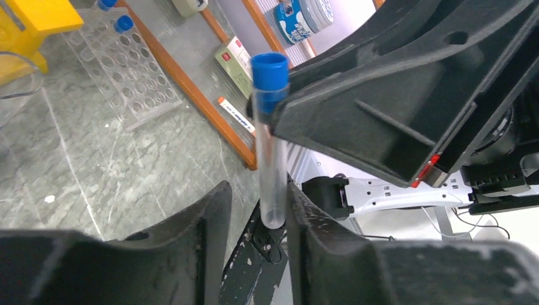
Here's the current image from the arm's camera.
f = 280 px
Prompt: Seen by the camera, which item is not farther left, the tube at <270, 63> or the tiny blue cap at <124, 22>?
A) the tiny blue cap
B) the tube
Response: B) the tube

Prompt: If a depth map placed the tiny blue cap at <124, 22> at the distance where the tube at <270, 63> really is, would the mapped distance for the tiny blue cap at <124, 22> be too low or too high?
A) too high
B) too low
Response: B) too low

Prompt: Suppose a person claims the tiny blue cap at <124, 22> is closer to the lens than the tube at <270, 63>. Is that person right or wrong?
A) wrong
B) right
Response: A) wrong

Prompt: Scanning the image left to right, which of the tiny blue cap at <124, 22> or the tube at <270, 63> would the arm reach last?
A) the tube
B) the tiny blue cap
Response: A) the tube

